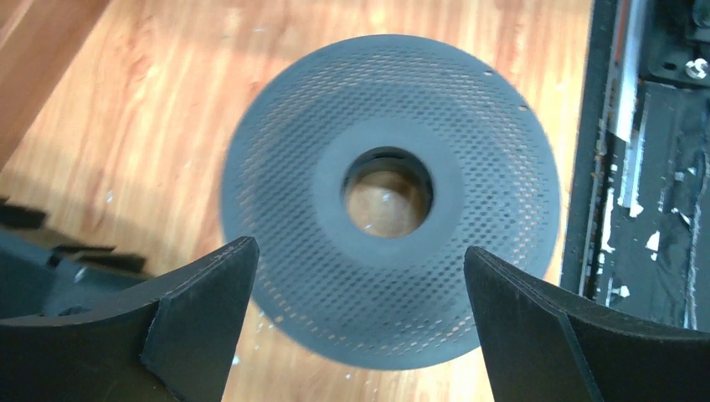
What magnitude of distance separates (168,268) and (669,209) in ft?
1.257

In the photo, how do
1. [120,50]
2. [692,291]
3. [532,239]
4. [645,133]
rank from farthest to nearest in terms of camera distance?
[120,50], [645,133], [692,291], [532,239]

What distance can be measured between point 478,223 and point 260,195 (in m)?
0.127

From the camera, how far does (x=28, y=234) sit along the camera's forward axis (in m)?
0.221

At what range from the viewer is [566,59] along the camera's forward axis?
0.291 m

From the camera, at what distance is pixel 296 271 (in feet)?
0.674

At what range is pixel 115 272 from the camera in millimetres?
210

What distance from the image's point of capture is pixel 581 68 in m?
0.290

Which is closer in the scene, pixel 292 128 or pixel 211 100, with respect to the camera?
pixel 292 128

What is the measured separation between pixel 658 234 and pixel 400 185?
0.197m

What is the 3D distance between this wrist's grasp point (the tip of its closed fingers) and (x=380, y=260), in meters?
0.058

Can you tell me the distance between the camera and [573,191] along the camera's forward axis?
27.9 centimetres

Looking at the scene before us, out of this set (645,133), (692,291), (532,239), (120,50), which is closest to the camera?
(532,239)

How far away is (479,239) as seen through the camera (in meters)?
0.205

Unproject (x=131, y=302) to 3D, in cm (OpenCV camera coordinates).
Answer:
(-5.2, 2.2, 8.1)

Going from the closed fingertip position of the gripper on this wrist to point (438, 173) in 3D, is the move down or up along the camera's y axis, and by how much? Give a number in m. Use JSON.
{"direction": "up", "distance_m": 0.037}

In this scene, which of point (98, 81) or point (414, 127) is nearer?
point (414, 127)

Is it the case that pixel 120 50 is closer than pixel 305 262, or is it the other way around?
pixel 305 262

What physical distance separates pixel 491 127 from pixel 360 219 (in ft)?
0.376

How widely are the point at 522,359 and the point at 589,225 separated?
0.228m

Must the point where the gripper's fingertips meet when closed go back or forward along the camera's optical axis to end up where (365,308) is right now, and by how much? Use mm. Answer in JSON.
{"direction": "forward", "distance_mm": 52}

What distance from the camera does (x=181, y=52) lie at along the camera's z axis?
0.301 metres

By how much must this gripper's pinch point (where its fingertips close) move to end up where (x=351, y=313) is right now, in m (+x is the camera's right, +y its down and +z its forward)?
(-0.005, 0.042, 0.051)

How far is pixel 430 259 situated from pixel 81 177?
28.1 centimetres

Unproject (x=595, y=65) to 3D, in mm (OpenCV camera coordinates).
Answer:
(193, -114, 294)

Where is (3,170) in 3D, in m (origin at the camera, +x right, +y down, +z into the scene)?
(-0.288, -0.028, 0.288)

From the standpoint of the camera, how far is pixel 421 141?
215 millimetres
